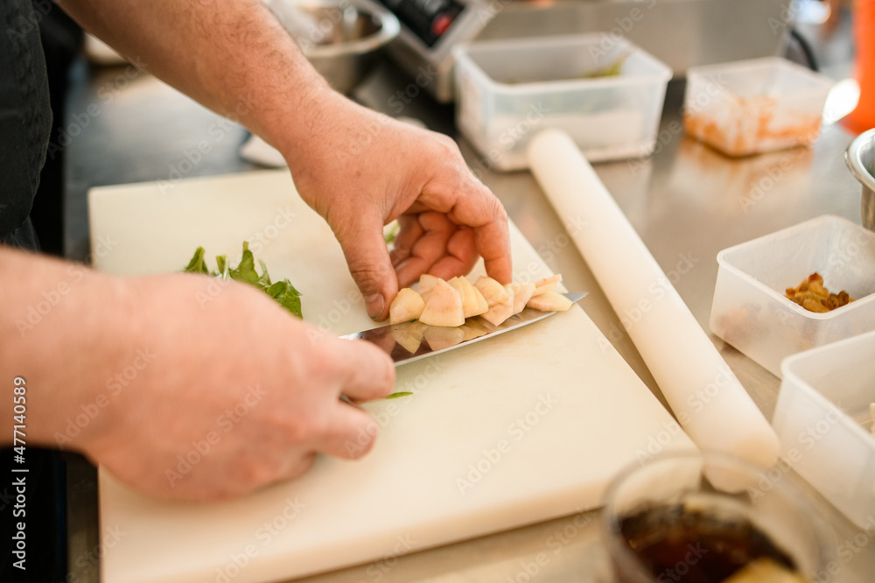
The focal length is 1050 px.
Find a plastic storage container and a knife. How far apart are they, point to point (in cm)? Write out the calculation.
Plastic storage container: at (558, 96), depth ≈ 95.1 cm
Knife: at (444, 337), depth ≈ 69.3 cm
Difference in the image plane ≈ 23.2 cm
Depth difference = 95.1 - 69.3 = 25.8 cm
Straight-line distance = √(difference in the image plane² + depth difference²) = √(23.2² + 25.8²) = 34.7 cm
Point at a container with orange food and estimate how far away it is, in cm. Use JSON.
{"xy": [755, 104], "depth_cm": 94.7}
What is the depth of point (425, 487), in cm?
60.2
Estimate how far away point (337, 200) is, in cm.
73.1
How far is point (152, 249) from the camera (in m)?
0.812
